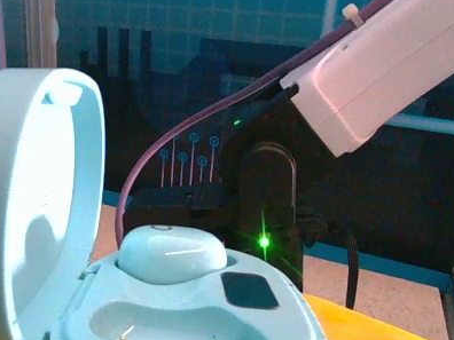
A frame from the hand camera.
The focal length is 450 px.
A ruler laid along the whitish earbud would read about 2.0 centimeters.
The whitish earbud at [161, 255] lies at a distance from the lid at [10, 308] of about 3.2 centimeters.
The lid sits 5.2 centimeters from the camera.
